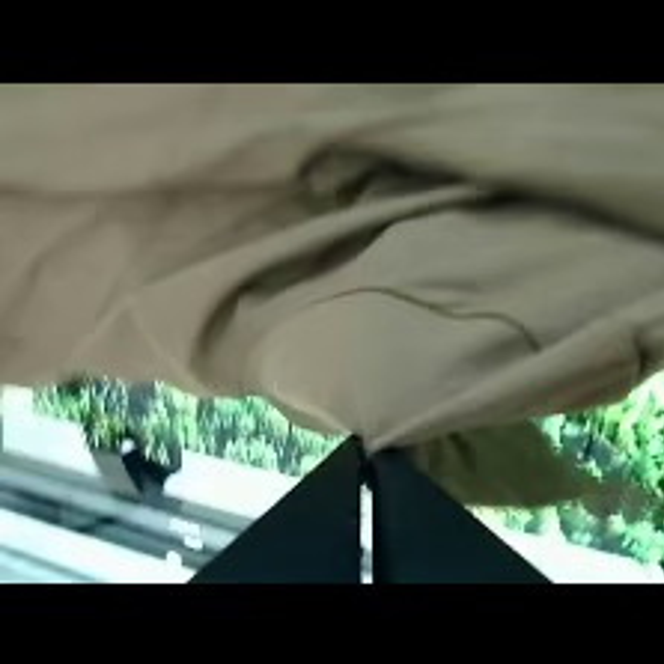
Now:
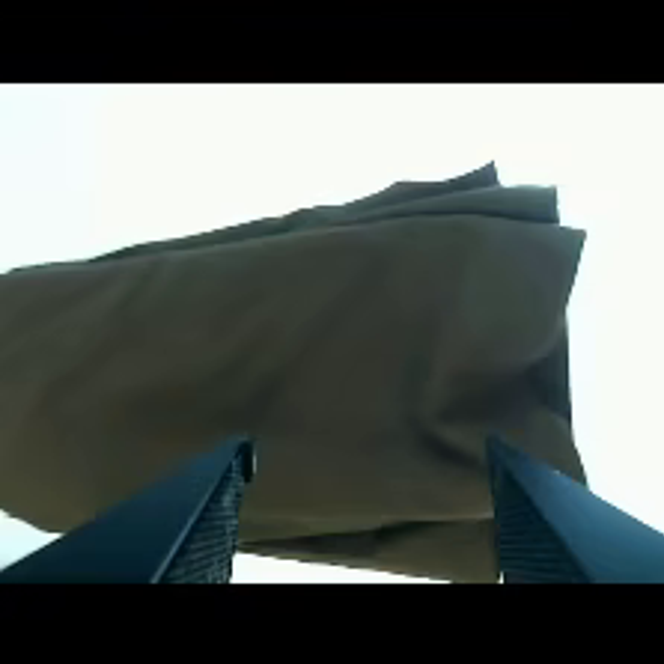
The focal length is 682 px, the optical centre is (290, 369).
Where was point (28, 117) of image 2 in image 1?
out of view
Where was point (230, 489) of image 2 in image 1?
on the gripper
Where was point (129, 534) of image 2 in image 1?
on the gripper
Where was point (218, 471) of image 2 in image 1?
on the gripper
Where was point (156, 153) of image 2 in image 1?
out of view
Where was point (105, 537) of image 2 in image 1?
on the gripper
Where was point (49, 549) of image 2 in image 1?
on the gripper
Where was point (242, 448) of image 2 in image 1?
on the gripper
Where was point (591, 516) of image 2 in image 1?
on the gripper
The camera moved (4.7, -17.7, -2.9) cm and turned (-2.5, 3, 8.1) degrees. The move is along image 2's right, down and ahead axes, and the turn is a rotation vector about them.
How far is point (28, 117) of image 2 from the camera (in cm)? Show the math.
In image 1: out of view, so can't triangulate
Estimated depth ≈ 39.0 cm
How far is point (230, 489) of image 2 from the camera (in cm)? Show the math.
In image 1: it moves with the camera, so can't triangulate
Estimated depth ≈ 14.9 cm
